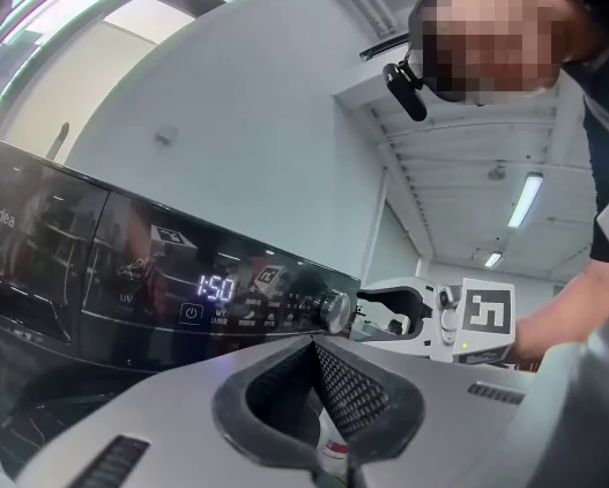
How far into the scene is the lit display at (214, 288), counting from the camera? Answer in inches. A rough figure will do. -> About 6 inches
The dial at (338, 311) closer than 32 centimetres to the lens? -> Yes
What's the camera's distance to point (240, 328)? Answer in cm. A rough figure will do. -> About 16 centimetres
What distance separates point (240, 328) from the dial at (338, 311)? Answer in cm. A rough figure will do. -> About 14 centimetres
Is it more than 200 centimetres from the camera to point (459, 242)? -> Yes
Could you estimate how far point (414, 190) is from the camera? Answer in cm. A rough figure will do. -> About 255 centimetres
